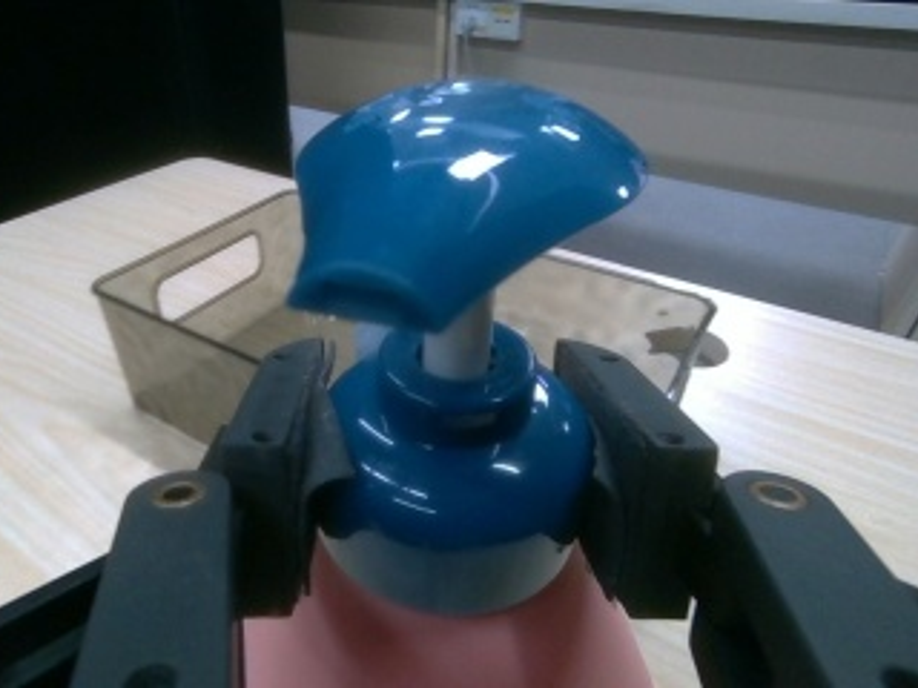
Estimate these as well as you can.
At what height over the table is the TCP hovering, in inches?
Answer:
6.2 inches.
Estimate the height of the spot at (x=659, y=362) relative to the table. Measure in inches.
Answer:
1.4 inches.
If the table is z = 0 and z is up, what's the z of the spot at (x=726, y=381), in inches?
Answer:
0.0 inches.
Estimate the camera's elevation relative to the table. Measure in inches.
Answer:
8.9 inches.
